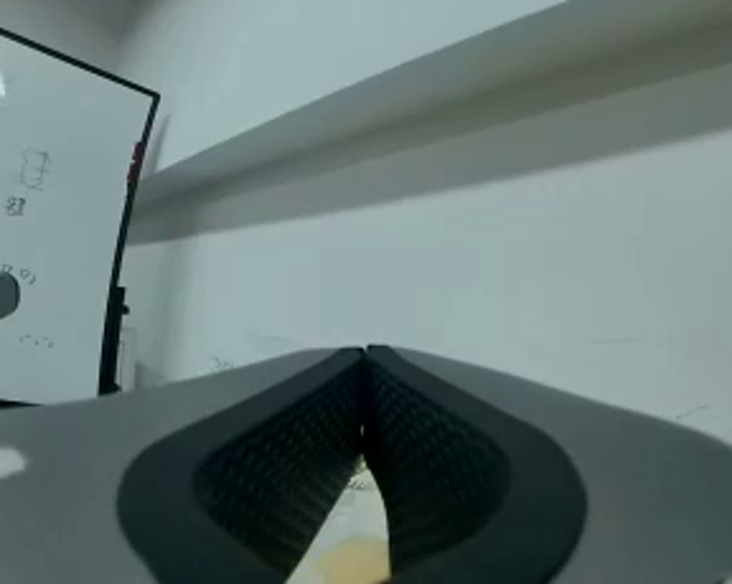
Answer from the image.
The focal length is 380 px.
Query: i need the depth for the surface at (x=517, y=295)
No need to be exact.
Result: 52 cm
Query: Which is the far one, the surface at (x=306, y=214) or the surface at (x=189, y=280)?
Result: the surface at (x=189, y=280)
Query: Can you tell if the surface at (x=285, y=191) is more than 40 cm away from the camera? True or false?
Result: true
Query: Is the surface at (x=263, y=237) nearer the camera than the surface at (x=181, y=224), or is it the reverse?
Result: the surface at (x=263, y=237)
Query: How far off is the surface at (x=181, y=224) from the surface at (x=189, y=280)? No need to be exact.
Result: 20 cm
Query: Depth reading at the surface at (x=303, y=247)? No need to be exact.
Result: 78 cm
Query: Measure the surface at (x=517, y=295) to the surface at (x=303, y=247), straight line. No need to be exact.
Result: 44 cm
Query: Distance, the surface at (x=285, y=191) to the surface at (x=306, y=214)? No need to be exact.
Result: 10 cm
